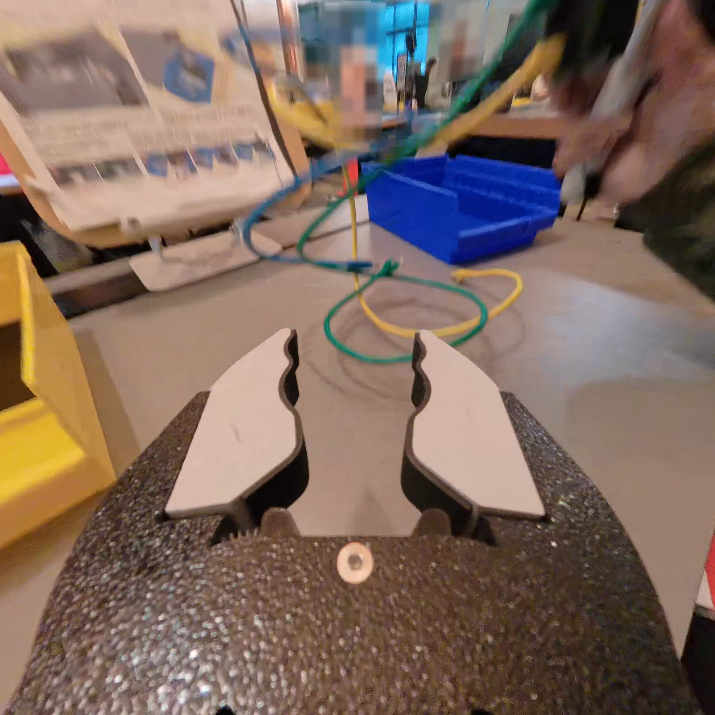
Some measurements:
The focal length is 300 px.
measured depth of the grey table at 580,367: 0.292 meters
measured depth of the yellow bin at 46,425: 0.259 meters
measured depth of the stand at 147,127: 0.360 meters
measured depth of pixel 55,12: 0.313 meters
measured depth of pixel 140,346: 0.345 meters
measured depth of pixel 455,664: 0.039 meters
